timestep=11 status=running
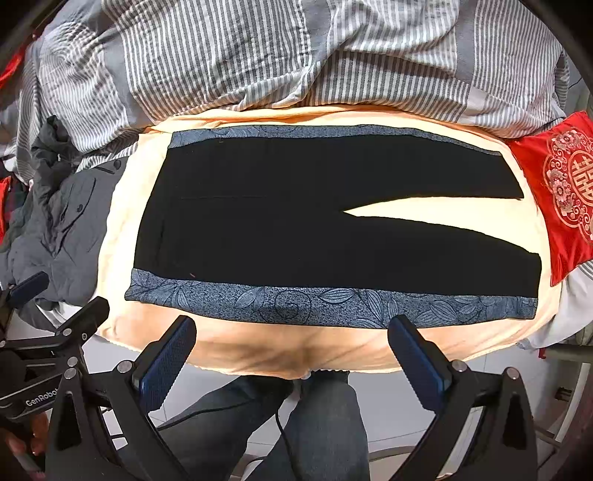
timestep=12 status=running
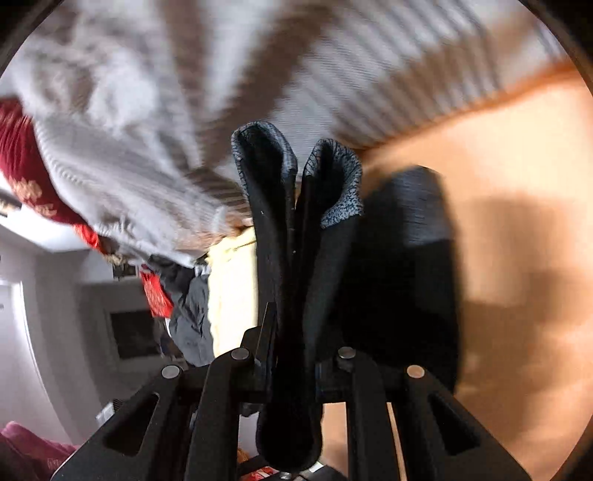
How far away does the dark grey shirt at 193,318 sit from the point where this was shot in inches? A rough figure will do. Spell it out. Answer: Thirty-six inches
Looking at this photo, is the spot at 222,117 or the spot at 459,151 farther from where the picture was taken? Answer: The spot at 222,117
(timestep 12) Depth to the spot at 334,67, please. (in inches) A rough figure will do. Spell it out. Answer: Four inches
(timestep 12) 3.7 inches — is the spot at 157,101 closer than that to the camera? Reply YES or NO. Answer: NO
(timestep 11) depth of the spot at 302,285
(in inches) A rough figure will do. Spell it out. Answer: Twelve inches
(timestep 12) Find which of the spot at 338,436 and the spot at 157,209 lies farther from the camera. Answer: The spot at 157,209
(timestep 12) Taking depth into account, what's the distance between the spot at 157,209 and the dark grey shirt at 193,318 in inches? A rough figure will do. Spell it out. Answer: Twenty-six inches
